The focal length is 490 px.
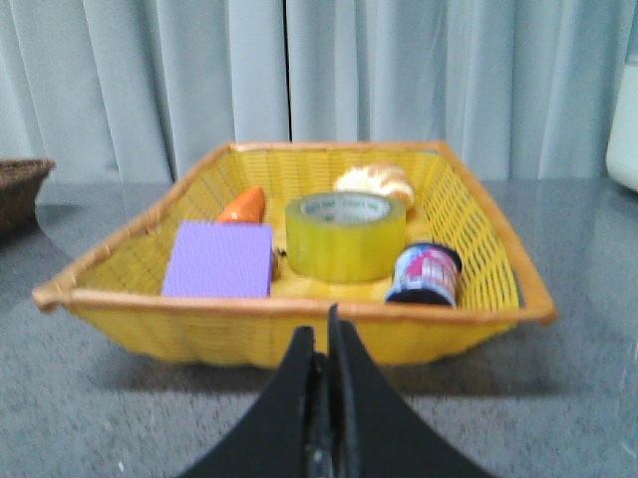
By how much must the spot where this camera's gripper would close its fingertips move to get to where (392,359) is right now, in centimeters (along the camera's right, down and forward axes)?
(4.4, 4.9, 18.5)

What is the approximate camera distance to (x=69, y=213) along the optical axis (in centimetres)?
65.6

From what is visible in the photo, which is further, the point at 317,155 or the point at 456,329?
the point at 317,155

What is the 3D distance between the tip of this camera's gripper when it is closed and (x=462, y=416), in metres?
0.187

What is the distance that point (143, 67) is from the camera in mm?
741

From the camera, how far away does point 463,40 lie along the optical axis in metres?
0.693

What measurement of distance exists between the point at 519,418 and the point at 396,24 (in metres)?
0.564

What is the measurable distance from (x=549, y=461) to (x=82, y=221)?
0.570 metres

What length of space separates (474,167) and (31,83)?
68.8cm

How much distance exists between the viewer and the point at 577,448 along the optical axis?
247mm

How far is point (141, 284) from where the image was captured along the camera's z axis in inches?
14.25

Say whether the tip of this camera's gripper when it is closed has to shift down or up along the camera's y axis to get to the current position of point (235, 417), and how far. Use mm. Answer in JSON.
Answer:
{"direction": "down", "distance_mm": 75}

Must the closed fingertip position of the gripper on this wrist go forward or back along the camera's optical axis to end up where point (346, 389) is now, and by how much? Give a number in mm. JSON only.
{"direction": "back", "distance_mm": 33}

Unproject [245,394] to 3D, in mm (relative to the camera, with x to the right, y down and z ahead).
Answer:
(-42, 101, 296)

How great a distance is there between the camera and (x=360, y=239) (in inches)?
15.90

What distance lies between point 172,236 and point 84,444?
210 mm

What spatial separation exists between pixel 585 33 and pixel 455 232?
0.428 m

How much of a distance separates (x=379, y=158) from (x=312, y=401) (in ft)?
1.789

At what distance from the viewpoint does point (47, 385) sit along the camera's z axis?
1.016 feet

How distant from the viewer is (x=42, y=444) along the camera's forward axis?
262 mm

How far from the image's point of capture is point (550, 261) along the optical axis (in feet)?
1.513

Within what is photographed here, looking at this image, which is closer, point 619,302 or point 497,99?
point 619,302

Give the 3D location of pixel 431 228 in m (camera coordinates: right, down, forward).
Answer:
(0.121, 0.001, 0.515)

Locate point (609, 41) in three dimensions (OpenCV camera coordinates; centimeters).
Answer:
(40.1, -25.4, 67.5)

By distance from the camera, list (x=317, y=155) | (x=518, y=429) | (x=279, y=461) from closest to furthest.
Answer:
(x=279, y=461) < (x=518, y=429) < (x=317, y=155)

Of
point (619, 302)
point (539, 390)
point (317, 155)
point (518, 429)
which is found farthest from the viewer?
point (317, 155)
